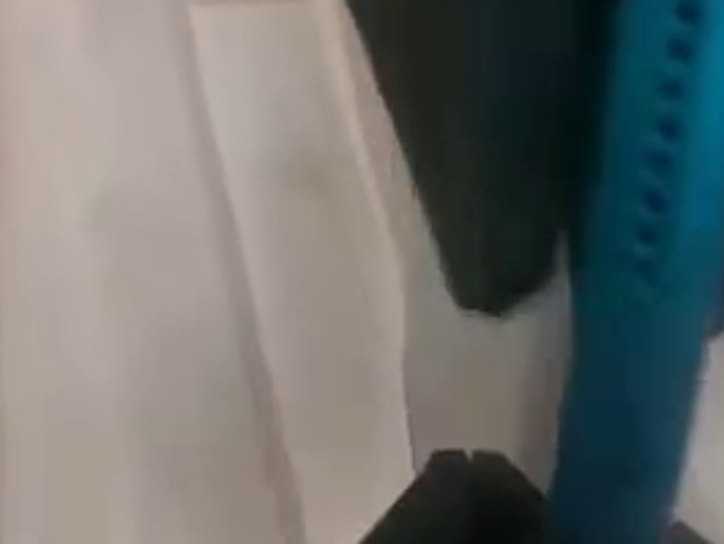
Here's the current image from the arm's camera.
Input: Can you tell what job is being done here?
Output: No, the task isn't clear from this view
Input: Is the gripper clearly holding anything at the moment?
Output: Not clearly; it's too blurry to tell
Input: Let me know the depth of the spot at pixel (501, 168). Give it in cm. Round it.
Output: ~7 cm
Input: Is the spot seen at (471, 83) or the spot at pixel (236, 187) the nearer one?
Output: the spot seen at (471, 83)
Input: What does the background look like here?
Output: It is a blurry, pale beige or off-white surface with long, slanted edges running down it.
